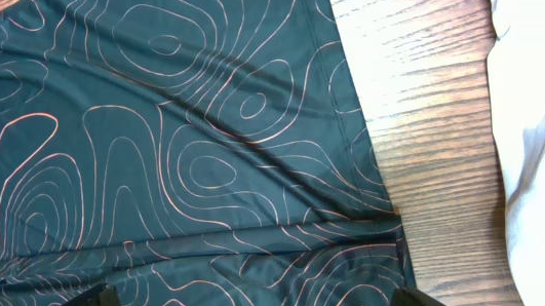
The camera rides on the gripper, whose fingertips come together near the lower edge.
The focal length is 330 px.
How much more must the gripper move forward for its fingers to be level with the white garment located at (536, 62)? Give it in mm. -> 155 mm
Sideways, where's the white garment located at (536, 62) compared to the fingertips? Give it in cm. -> right: 18.2 cm
